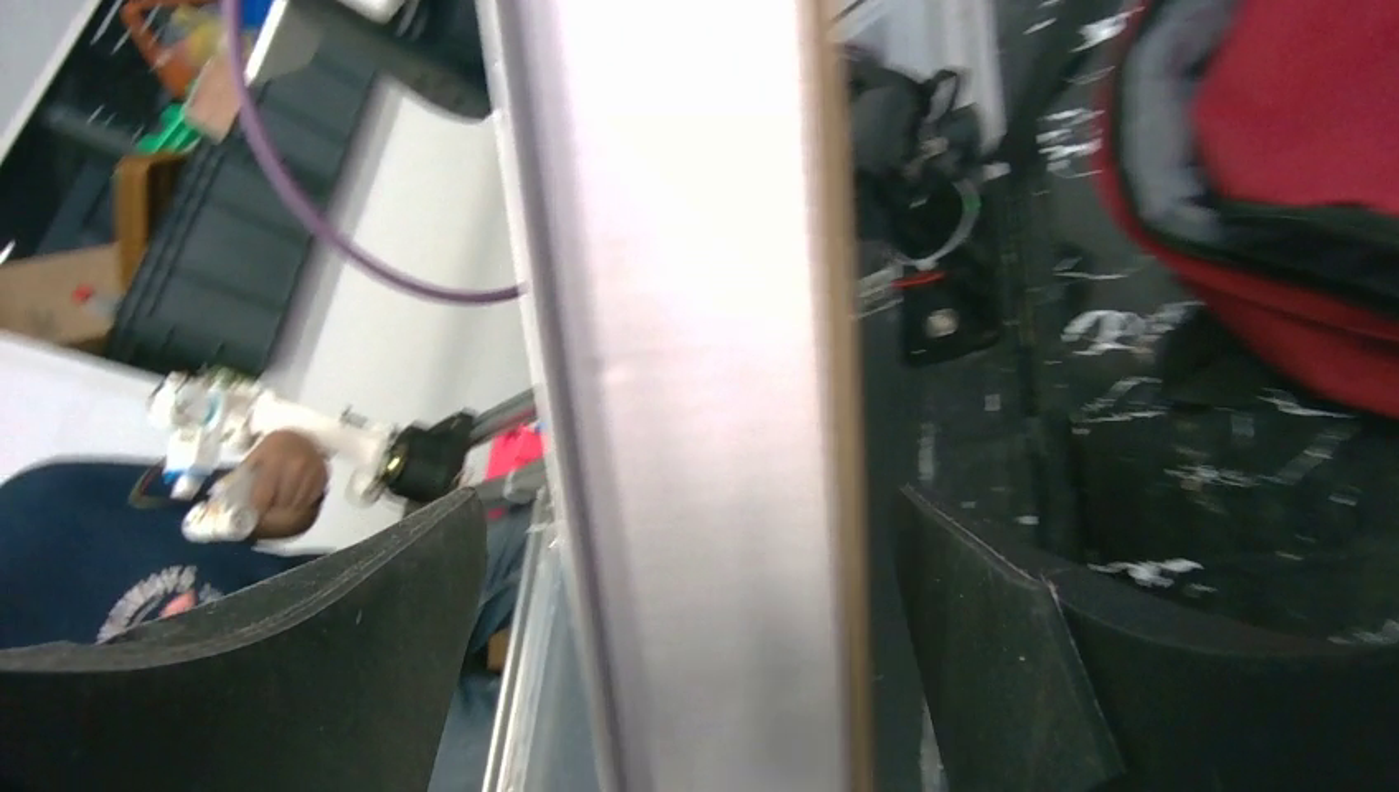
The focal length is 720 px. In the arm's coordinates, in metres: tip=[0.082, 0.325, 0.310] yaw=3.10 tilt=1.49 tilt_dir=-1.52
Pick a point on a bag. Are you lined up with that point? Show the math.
Bag: at (1251, 99)
Going straight down, the gripper lands at: (1161, 679)
Offset right in the picture ≈ 0.133 m
Offset up in the picture ≈ 0.214 m
Picture right, in the arm's axes = (cos(yaw), sin(yaw)) = (cos(3.10), sin(3.10)) = (-0.999, 0.042)
Picture up, in the arm's axes = (-sin(yaw), cos(yaw)) = (-0.042, -0.999)
Move = offset right × picture right + offset up × picture up = 0.133 × (-0.999, 0.042) + 0.214 × (-0.042, -0.999) = (-0.142, -0.208) m
New position = tip + move = (0.082, 0.325) + (-0.142, -0.208) = (-0.060, 0.117) m
Length of the move = √((-0.142)² + (-0.208)²) = 0.252 m
Lined up (within 0.02 m)? 0.252 ≥ 0.02, so no
